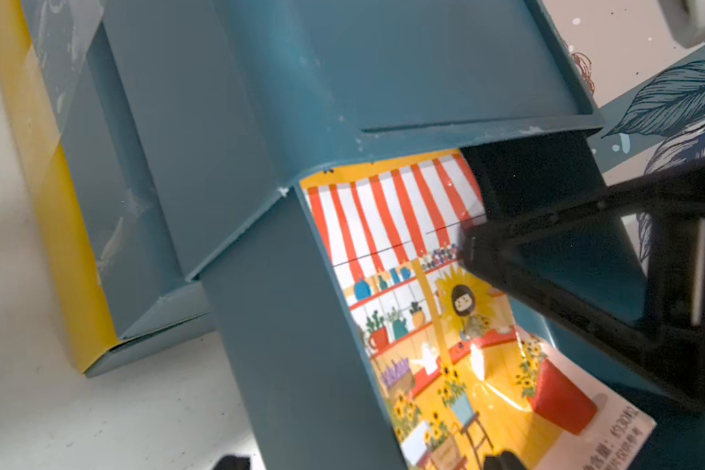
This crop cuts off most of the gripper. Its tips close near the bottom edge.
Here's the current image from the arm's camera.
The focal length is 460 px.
Prompt: If we only count the gripper's forward direction, how far is the yellow strip at <31, 133> from the fingertips in m? Leave out the unit.
Response: 0.156

Prompt: Does reaching the yellow strip at <31, 133> mean moving the hand left or right?
Response: left

